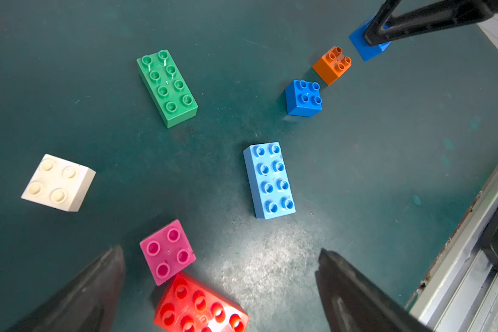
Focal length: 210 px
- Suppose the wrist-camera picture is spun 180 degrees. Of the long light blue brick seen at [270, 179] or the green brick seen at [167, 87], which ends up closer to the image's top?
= the long light blue brick
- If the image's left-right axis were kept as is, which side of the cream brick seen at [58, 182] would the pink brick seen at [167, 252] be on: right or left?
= right
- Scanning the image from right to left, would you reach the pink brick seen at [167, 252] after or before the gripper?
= after
